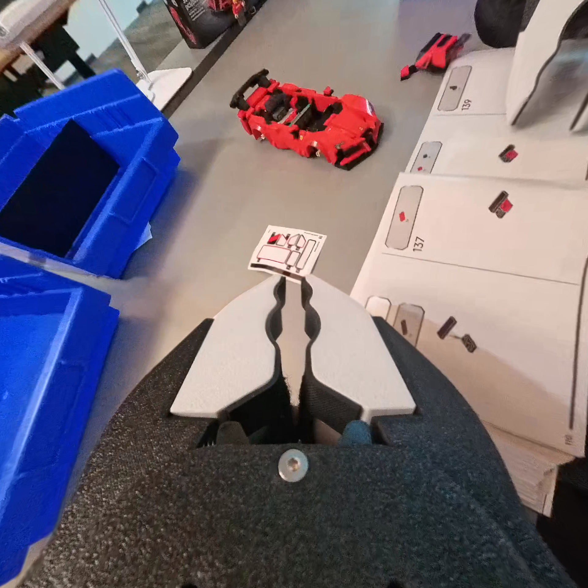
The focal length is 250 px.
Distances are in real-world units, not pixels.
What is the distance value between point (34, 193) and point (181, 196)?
176mm

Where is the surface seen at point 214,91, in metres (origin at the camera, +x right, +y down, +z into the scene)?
(-0.131, -0.336, 0.409)

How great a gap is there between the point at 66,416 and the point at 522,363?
328mm

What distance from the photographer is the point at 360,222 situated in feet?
0.728

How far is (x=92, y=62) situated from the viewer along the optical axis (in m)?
3.295

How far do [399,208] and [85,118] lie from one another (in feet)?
1.360

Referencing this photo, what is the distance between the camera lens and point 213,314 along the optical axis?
23.4 cm

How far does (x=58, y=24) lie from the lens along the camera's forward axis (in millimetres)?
1097

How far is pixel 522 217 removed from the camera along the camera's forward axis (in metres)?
0.178

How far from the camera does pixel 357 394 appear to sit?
6.7 cm

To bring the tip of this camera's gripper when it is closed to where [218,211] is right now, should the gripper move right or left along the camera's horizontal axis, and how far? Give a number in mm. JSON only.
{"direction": "left", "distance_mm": 89}

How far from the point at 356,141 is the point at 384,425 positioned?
25.1 cm

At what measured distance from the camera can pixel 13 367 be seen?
0.282m

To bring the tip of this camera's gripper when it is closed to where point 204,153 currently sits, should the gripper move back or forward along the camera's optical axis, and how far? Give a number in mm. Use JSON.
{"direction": "forward", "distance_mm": 202}

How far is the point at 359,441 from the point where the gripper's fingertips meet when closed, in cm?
9.9

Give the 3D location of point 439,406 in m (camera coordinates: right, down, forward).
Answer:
(0.038, 0.029, 0.064)

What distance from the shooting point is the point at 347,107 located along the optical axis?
248 millimetres

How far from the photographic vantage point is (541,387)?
14.0cm

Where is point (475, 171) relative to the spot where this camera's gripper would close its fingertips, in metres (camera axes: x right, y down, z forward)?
(0.150, -0.092, 0.060)

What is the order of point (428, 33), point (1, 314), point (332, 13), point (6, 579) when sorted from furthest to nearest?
point (332, 13) → point (1, 314) → point (428, 33) → point (6, 579)

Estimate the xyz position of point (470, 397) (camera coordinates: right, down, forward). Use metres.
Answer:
(0.106, 0.062, 0.148)

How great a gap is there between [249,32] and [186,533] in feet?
2.206

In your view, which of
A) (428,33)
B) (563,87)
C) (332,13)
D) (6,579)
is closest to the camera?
(6,579)

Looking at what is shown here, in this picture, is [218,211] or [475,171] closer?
[475,171]

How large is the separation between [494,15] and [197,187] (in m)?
0.361

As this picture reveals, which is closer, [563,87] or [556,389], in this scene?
[556,389]

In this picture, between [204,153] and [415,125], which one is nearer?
[415,125]
